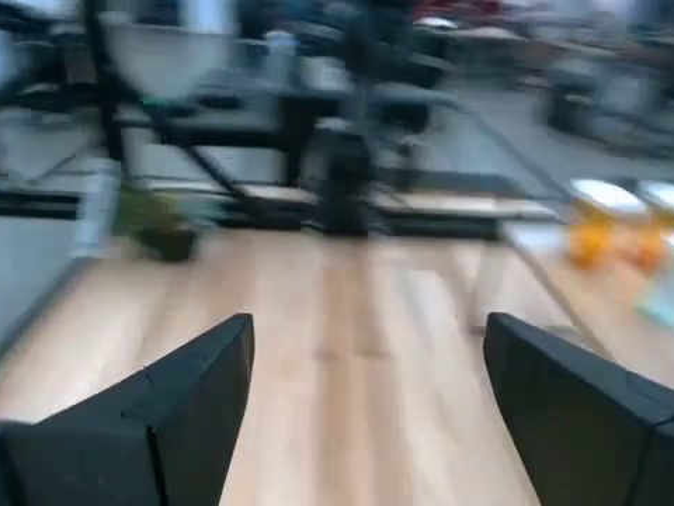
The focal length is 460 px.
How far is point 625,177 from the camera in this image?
143.24 inches

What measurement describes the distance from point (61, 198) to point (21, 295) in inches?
53.99

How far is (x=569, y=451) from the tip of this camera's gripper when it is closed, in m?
0.047

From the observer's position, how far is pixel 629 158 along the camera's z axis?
4.074 m

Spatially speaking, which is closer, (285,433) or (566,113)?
(285,433)

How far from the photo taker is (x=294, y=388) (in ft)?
1.518

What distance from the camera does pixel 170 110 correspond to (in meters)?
1.049

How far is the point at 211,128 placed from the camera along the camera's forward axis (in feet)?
3.379

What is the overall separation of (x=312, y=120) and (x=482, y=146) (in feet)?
11.180

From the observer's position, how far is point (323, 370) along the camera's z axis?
0.489 m

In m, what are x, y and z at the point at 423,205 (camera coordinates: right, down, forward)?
(0.162, -0.088, 0.860)

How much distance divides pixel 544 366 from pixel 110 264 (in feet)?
2.150

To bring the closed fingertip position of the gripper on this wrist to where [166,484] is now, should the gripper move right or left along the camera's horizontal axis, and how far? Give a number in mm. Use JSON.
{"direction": "left", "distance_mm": 32}

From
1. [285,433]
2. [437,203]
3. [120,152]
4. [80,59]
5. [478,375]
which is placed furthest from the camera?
[437,203]

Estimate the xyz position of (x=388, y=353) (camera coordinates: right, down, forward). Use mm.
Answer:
(58, 114, 519)

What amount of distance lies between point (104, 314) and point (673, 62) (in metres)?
5.025

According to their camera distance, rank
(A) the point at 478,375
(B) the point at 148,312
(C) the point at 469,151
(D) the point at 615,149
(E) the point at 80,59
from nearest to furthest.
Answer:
(A) the point at 478,375 < (B) the point at 148,312 < (E) the point at 80,59 < (C) the point at 469,151 < (D) the point at 615,149

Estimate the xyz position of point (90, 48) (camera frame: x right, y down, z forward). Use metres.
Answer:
(-0.330, -0.274, 0.599)

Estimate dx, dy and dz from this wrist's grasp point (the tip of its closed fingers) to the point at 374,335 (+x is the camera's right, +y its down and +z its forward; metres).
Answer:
(0.036, 0.079, 0.438)

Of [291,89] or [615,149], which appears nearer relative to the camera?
[291,89]

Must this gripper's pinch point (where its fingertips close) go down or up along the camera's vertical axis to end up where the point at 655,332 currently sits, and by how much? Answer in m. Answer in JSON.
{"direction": "down", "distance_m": 0.041}

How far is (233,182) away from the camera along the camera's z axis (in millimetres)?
723

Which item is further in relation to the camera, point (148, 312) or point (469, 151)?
point (469, 151)

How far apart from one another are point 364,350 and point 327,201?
296mm

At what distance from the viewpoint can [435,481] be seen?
38.5 cm

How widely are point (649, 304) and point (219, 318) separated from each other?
0.438 meters

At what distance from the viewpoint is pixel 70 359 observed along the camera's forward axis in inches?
18.57
